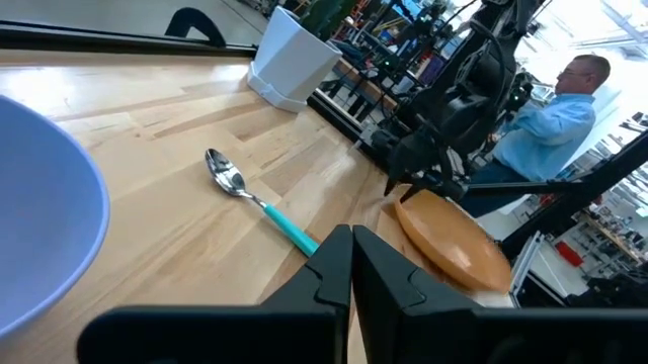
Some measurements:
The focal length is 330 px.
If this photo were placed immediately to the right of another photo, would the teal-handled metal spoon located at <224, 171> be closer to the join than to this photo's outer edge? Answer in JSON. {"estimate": "yes"}
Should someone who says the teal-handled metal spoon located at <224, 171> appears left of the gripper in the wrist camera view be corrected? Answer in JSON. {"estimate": "no"}
